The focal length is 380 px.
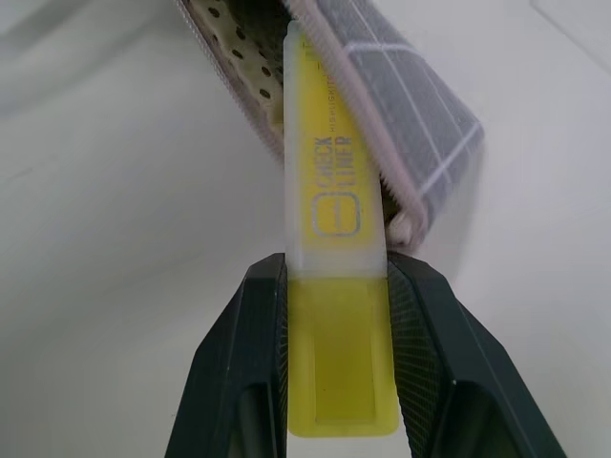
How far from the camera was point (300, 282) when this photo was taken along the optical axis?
84mm

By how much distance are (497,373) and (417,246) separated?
0.039 meters

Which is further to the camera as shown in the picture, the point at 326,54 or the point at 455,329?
the point at 326,54

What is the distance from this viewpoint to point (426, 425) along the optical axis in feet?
0.212

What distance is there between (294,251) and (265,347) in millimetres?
28

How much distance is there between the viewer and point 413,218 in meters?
0.092

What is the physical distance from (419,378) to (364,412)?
20 millimetres

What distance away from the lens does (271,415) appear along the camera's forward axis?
60mm

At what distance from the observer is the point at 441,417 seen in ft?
0.200

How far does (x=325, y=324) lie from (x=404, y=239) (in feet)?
0.094

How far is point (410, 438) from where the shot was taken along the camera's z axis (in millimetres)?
73

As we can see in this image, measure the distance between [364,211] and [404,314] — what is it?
0.027 meters

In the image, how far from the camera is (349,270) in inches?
3.35

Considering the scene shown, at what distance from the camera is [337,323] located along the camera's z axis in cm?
8.3

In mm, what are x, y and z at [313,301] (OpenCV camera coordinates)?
(3, 16, 83)

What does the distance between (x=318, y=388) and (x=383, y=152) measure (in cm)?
5.6

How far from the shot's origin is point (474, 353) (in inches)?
2.38

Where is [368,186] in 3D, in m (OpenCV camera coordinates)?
(0.016, -0.010, 0.092)

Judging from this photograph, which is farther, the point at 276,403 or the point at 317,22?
the point at 317,22

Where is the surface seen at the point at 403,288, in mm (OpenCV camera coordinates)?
(20, 12, 75)

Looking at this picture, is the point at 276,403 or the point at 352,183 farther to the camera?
the point at 352,183
